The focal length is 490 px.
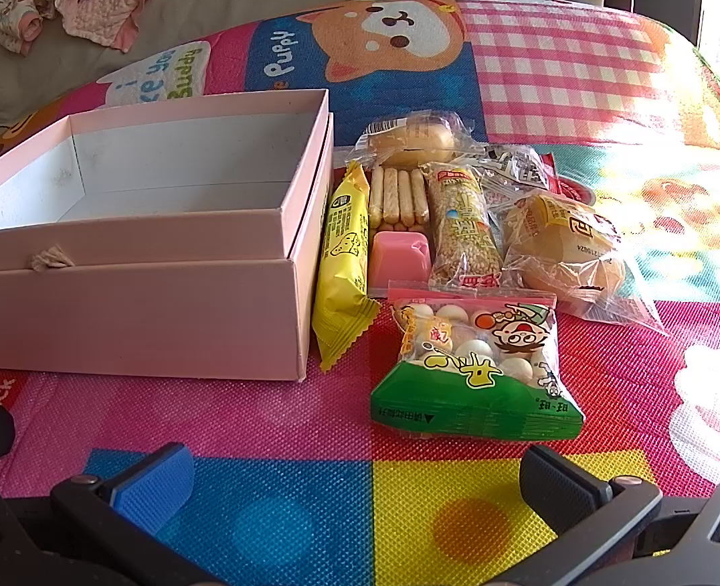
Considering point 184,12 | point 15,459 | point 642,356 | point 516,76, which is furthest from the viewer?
point 184,12

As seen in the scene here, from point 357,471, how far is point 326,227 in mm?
128

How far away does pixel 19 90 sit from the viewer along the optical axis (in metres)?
1.075

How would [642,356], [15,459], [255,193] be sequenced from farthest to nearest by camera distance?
[255,193] → [642,356] → [15,459]

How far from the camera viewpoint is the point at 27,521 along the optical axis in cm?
7.1

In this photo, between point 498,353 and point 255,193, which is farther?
point 255,193

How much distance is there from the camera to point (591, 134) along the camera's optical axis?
0.397 meters

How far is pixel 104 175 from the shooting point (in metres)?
0.326

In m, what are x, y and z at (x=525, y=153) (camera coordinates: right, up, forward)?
(0.115, 0.099, 0.331)

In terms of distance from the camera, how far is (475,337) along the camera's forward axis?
190mm

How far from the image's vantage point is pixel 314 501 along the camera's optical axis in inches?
5.89

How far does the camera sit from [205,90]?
41.9cm

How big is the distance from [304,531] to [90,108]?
445 mm

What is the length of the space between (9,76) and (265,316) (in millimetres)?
1438

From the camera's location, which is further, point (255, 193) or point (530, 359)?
point (255, 193)

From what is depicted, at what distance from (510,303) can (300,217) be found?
0.091 meters

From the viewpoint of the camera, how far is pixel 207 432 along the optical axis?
0.565 ft

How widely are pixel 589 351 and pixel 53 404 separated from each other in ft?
0.773

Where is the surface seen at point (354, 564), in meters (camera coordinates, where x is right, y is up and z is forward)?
(-0.002, -0.078, 0.131)

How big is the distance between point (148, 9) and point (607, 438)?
1217mm

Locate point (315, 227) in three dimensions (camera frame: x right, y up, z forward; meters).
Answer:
(-0.019, 0.028, 0.214)

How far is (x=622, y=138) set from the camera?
39.6 cm
